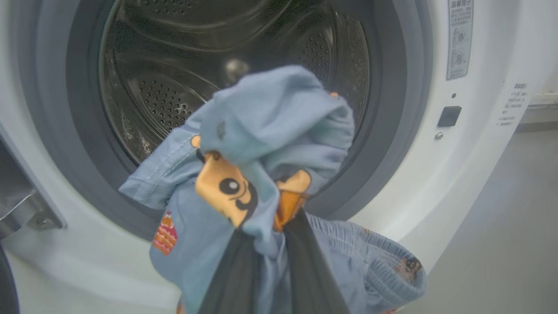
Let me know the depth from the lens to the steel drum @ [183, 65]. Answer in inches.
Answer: approx. 18.7 inches
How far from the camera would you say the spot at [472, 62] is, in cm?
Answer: approx. 20.0 centimeters
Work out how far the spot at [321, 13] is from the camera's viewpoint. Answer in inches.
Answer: approx. 19.0 inches
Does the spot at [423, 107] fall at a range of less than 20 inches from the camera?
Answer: yes
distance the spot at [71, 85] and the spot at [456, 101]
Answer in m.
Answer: approx. 0.343 meters
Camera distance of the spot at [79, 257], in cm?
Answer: approx. 20.9 centimeters
